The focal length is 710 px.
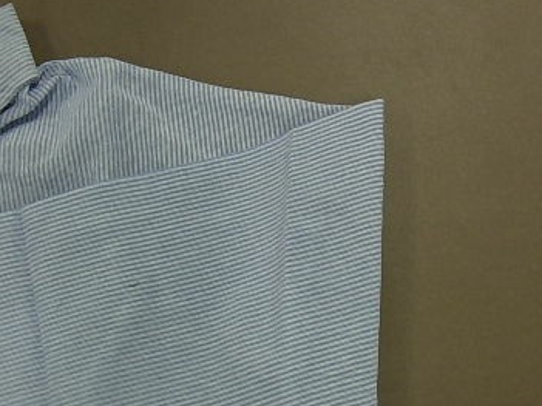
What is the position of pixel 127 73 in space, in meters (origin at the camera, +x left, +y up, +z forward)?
(0.076, 0.068, 0.383)

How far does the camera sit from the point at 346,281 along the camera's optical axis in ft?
1.108

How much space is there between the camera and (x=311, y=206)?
13.71 inches

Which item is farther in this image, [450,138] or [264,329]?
[450,138]

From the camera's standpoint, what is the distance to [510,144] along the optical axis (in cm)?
36.5

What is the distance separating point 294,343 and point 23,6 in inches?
9.36

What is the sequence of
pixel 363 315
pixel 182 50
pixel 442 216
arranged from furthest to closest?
1. pixel 182 50
2. pixel 442 216
3. pixel 363 315

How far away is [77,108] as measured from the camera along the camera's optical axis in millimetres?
378

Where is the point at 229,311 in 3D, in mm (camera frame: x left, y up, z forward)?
(20, -52, 341)

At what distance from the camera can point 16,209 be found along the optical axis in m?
0.364

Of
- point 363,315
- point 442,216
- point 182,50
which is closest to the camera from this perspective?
point 363,315

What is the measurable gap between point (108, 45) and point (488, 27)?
202 millimetres

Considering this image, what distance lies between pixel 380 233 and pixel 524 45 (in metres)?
0.130

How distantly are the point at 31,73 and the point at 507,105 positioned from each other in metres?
0.246

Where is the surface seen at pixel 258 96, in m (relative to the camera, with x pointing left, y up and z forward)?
(0.006, 0.055, 0.376)

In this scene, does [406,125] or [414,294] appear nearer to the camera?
[414,294]

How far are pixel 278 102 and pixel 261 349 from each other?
128mm

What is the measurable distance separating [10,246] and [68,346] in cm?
6.1

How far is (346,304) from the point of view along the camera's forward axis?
33.5 centimetres

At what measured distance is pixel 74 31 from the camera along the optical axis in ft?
1.300

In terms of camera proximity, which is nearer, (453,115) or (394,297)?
(394,297)

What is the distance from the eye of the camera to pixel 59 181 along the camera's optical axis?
364 mm

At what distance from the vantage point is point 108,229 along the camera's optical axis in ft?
1.167
